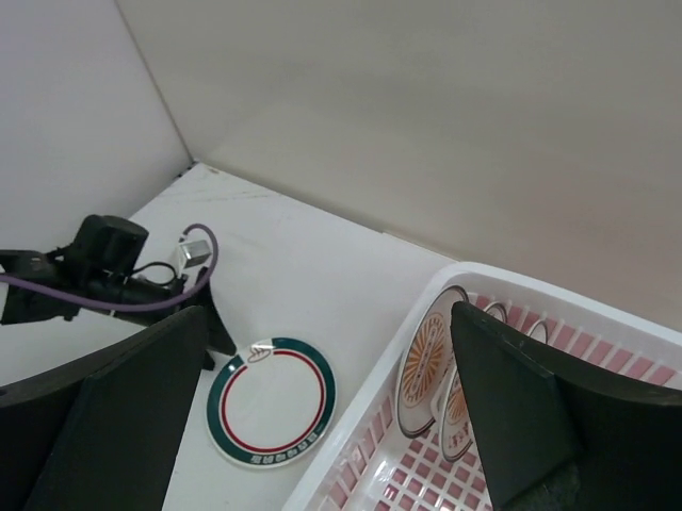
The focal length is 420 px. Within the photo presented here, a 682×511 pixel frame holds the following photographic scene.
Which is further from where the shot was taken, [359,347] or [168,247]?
[168,247]

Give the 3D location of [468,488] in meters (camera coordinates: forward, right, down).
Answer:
(0.470, 0.141, 0.259)

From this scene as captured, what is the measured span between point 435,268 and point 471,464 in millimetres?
304

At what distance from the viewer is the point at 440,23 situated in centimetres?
44.6

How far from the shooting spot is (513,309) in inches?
20.00

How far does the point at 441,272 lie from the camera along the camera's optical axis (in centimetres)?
50.4

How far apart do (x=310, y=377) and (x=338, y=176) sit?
0.34 m

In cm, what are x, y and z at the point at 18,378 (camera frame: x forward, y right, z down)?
(64.3, -50.1, 18.5)

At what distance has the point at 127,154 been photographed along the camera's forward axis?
863 millimetres

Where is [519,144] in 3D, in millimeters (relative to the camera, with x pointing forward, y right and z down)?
(493, 208, -135)

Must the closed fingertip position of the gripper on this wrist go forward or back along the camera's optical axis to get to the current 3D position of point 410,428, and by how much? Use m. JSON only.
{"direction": "forward", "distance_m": 0.315}

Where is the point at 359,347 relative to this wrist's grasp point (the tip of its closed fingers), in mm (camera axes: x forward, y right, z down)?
(467, 29, 111)

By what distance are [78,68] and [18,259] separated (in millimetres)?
446

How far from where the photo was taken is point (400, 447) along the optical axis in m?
0.51

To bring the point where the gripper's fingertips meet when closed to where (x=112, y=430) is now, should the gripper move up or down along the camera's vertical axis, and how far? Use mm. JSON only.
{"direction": "down", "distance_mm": 18}

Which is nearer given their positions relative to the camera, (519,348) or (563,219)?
(519,348)

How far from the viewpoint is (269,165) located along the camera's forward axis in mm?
822

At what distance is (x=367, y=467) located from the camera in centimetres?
48.0

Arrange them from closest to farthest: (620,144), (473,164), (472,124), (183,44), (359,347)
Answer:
(620,144) → (472,124) → (473,164) → (359,347) → (183,44)

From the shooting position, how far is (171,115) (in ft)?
2.96

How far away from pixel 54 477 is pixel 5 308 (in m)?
0.45

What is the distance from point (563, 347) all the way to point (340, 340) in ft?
0.97

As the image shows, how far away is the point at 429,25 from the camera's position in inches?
17.85

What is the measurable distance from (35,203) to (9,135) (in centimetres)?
12.5

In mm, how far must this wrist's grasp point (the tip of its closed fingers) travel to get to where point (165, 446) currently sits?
64

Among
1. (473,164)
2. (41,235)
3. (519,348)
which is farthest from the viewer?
(41,235)

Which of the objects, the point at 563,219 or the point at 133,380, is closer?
the point at 133,380
